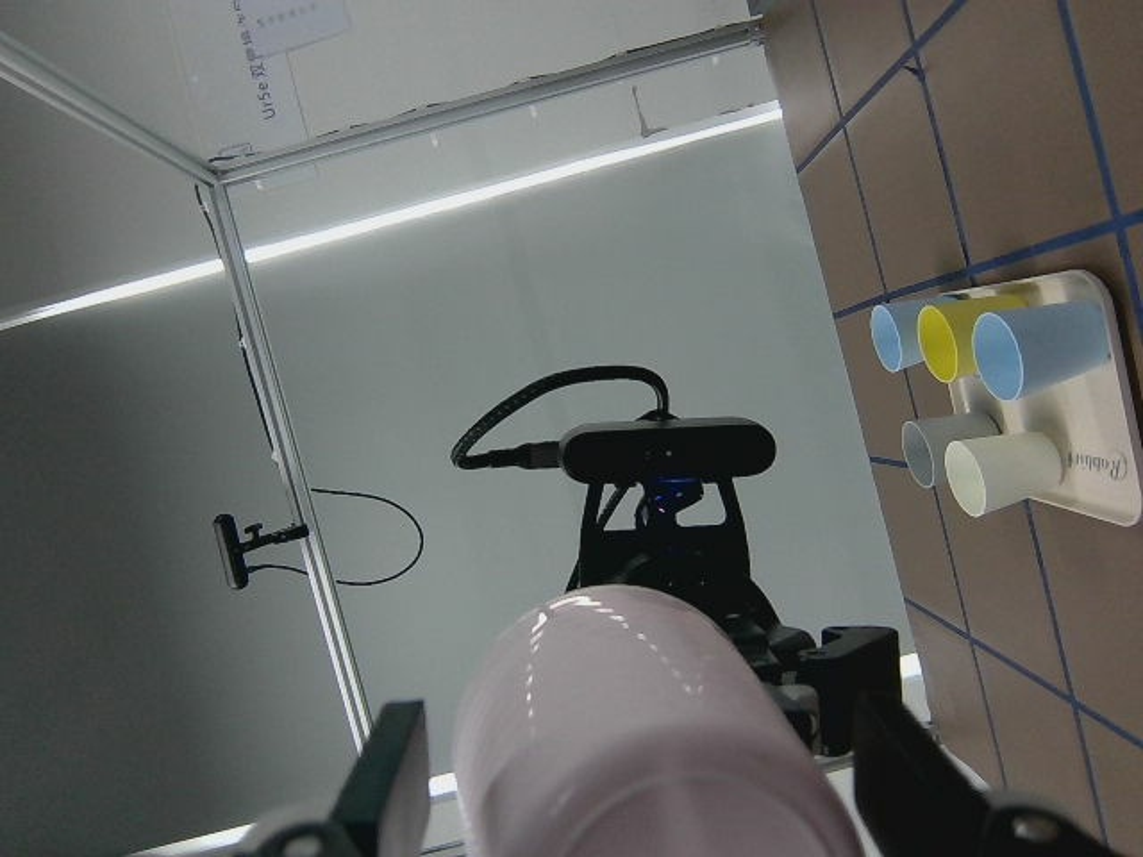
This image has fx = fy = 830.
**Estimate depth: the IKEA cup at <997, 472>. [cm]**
79.7 cm

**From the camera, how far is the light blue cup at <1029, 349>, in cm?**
65.6 cm

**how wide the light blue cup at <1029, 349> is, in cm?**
6.5 cm

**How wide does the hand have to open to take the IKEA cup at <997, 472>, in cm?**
6.6 cm

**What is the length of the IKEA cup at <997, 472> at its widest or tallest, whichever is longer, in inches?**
4.2 in

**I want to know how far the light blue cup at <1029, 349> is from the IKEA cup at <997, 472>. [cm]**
18.3 cm

